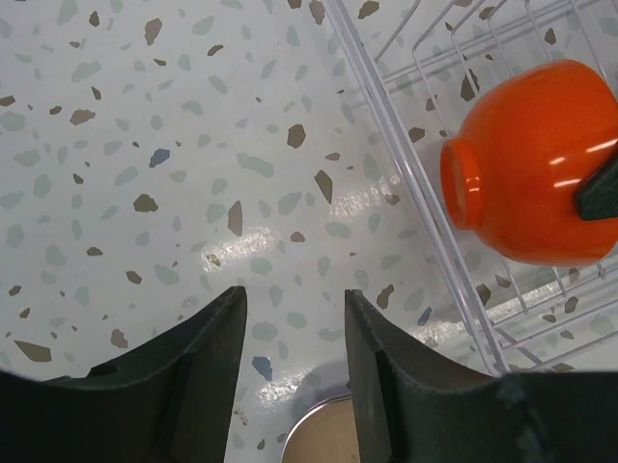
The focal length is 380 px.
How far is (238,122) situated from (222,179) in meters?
0.05

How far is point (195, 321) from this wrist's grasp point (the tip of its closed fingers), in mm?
49

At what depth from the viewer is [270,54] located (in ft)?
0.97

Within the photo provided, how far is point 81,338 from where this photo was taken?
295 mm

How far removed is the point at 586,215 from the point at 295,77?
0.729 feet

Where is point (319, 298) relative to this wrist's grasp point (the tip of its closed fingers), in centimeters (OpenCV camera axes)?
(1.1, 2.5, 14.2)

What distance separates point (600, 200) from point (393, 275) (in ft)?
0.51

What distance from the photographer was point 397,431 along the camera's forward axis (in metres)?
0.06

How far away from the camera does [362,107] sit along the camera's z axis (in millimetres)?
293

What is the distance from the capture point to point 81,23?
302 mm

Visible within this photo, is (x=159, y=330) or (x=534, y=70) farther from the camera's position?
(x=159, y=330)

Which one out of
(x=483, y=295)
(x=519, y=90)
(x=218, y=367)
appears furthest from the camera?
(x=483, y=295)

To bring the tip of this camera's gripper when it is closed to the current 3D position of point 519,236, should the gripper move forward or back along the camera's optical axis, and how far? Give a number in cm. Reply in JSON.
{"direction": "forward", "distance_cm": 2.9}

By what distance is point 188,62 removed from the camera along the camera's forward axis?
298 millimetres

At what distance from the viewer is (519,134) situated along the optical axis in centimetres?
16.7

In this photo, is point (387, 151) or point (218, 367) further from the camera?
point (387, 151)

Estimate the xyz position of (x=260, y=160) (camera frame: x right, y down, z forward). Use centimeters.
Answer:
(-4.3, -5.8, 29.5)

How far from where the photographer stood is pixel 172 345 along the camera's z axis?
88 millimetres

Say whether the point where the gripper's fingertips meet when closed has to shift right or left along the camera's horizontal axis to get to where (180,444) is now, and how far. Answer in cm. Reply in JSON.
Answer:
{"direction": "left", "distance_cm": 1.8}

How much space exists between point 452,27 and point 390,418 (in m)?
0.31

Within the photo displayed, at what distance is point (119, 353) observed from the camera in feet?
0.96

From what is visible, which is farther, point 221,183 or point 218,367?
point 221,183

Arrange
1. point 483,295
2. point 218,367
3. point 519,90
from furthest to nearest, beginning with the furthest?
point 483,295
point 519,90
point 218,367

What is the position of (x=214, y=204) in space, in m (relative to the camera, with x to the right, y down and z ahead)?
(-0.079, -0.024, 0.295)

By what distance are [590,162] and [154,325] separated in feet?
0.97

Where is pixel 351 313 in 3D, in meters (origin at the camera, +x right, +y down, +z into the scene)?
(0.012, 0.025, 0.120)

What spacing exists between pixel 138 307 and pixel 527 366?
11.99 inches
